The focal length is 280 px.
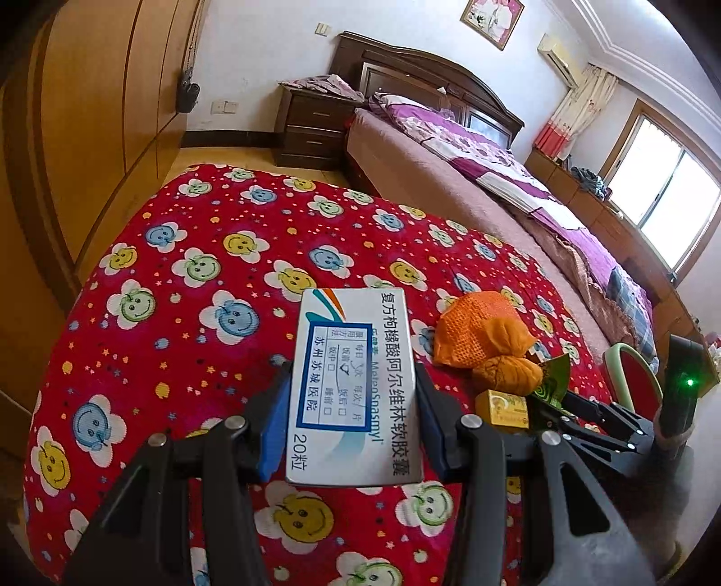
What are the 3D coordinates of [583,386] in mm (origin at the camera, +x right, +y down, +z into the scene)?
(262, 102, 228)

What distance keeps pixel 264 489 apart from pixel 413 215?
329 mm

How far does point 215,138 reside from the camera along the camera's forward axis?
4.873 feet

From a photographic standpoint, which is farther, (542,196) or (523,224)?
(542,196)

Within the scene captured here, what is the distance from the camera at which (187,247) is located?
0.624 feet

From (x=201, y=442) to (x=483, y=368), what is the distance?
180mm

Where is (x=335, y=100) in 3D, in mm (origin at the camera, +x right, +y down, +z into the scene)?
(-130, -1164, 1331)

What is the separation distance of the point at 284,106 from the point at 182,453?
5.931 feet

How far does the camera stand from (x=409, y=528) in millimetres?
109

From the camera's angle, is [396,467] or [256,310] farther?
[256,310]

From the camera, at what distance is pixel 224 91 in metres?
1.26

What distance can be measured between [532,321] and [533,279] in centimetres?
10.8

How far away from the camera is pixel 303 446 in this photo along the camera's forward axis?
8.7cm

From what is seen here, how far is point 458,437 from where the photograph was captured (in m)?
0.07

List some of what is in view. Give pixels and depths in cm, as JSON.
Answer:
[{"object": "red smiley-print cloth", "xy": [180, 271], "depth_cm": 17.3}, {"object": "white medicine box", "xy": [354, 388], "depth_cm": 10.1}]

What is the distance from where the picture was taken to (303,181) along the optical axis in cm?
30.9

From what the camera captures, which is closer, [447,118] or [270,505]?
[270,505]

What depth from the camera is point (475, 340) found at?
0.20 metres
